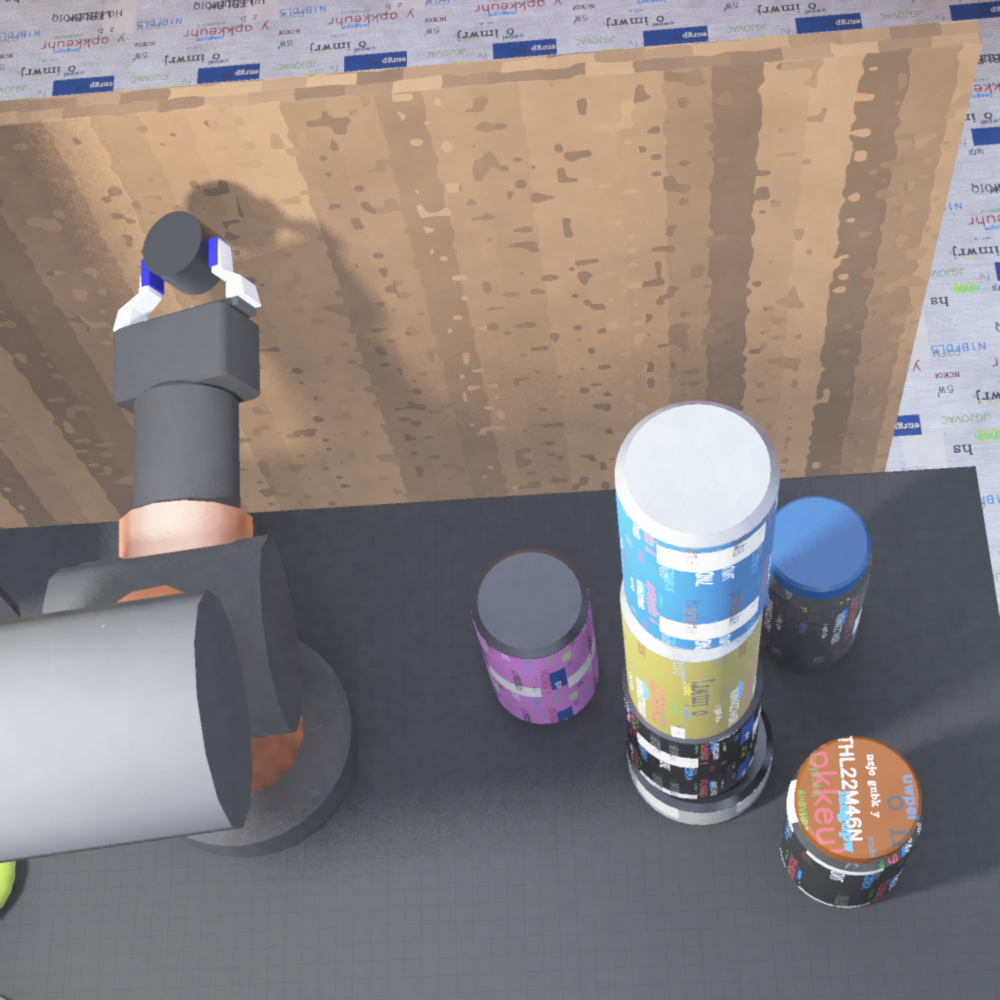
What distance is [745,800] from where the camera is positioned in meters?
1.008

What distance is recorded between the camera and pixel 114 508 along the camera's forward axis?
5.297ft

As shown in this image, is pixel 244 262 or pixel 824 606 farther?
pixel 244 262

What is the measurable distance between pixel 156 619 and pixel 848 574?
0.405 metres

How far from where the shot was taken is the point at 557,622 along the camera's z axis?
0.963 meters

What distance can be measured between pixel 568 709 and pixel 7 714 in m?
0.422

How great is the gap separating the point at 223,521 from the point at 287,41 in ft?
4.009

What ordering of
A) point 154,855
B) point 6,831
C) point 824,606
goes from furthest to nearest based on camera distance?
point 154,855
point 824,606
point 6,831

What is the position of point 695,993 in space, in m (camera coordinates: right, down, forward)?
(0.111, 0.279, 0.989)

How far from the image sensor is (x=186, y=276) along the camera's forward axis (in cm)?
109.2

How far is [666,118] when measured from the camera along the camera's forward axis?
1120mm

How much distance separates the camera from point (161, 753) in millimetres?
699

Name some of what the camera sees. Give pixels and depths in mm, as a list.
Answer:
- jar (815, 583): 955 mm
- can (536, 635): 961 mm

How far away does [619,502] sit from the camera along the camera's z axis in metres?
0.705

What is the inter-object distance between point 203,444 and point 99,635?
1.071 ft

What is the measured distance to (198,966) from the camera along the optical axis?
102.3 cm

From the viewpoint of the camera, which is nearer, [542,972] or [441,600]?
[542,972]

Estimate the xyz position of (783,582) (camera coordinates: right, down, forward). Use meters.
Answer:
(0.156, 0.045, 0.963)
